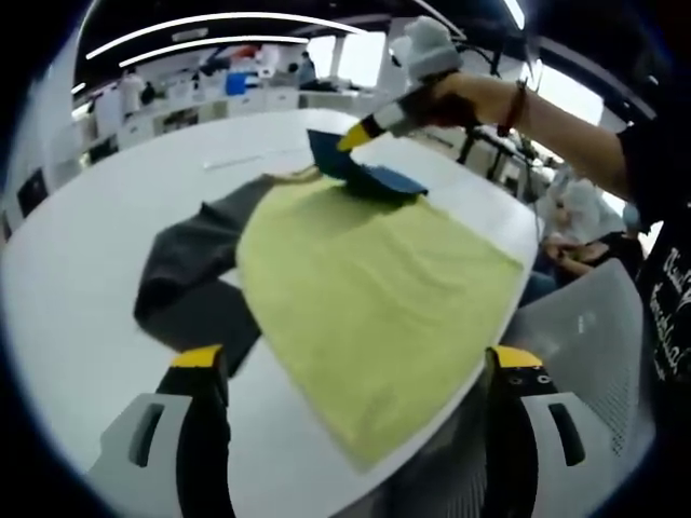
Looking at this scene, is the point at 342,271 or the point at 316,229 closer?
the point at 342,271

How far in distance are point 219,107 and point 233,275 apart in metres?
2.700

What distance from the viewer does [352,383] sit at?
0.165m

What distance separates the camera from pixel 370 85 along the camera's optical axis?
4.239 m

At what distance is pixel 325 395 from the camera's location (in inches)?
6.07

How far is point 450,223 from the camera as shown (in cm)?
37.3

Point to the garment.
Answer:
(378,178)

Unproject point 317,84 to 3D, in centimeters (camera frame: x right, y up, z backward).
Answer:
(-44.6, 208.8, -224.7)

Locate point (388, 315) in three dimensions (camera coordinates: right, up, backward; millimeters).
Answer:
(34, -61, -220)

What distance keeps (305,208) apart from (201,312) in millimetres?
206

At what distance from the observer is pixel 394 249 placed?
295 mm

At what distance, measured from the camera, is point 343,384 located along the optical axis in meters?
0.164

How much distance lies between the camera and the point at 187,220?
0.862 ft

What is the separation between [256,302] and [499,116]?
318mm

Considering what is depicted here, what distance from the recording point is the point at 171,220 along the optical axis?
26.5 centimetres

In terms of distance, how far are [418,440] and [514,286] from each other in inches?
10.36

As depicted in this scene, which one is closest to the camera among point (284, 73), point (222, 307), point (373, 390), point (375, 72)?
point (373, 390)

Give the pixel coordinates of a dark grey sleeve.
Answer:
(194,270)

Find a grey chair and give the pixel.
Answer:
(590,335)

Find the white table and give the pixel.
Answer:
[86,259]

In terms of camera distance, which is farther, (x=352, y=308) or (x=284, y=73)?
(x=284, y=73)
